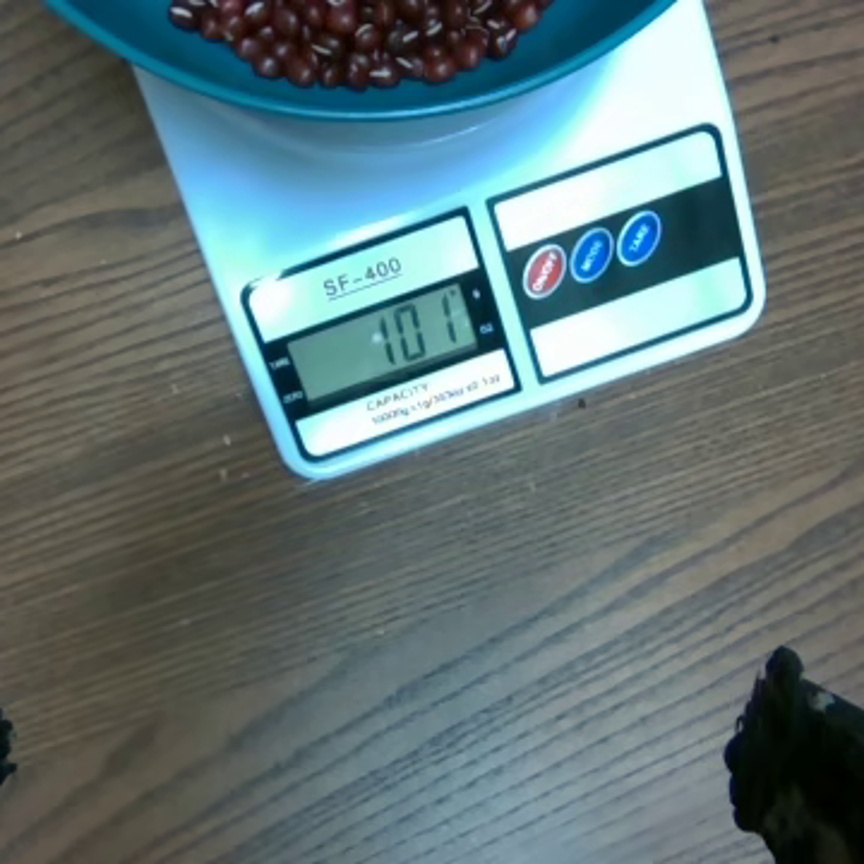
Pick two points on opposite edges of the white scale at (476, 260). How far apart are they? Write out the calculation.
Real size: about 15.2 cm
Edges: (214, 279), (735, 137)
Apparent size = sqrt((735 - 214)^2 + (279 - 137)^2) = 540 px
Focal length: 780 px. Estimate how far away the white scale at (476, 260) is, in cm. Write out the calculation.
Distance = focal length * real size / apparent size = 780 * 15.2 / 540 = 22.0 cm
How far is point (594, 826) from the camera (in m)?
0.27
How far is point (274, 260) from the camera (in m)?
0.22
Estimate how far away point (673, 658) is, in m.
0.27
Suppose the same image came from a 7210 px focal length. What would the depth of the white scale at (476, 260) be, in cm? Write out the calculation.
Distance = focal length * real size / apparent size = 7210 * 15.2 / 540 = 202.9 cm
